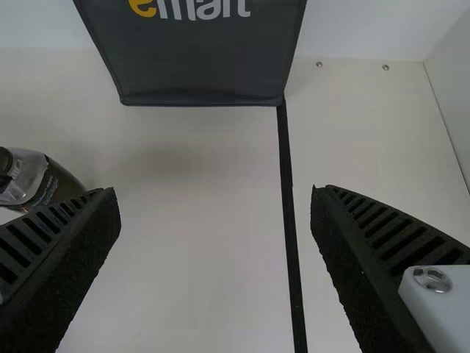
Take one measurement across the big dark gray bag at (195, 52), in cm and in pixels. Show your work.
Actual span ≈ 28.5 cm
Endpoints: (100, 52), (293, 52)
Apparent span = 293 - 100 = 193 px
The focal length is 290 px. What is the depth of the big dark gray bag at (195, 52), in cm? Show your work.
Depth = focal length · actual span / apparent span = 290 · 28.5 / 193 = 42.8 cm
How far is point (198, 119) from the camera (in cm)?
51.9
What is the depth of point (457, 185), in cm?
49.1
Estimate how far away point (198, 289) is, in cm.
40.0
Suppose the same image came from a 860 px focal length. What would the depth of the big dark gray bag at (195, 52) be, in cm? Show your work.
Depth = focal length · actual span / apparent span = 860 · 28.5 / 193 = 127.0 cm
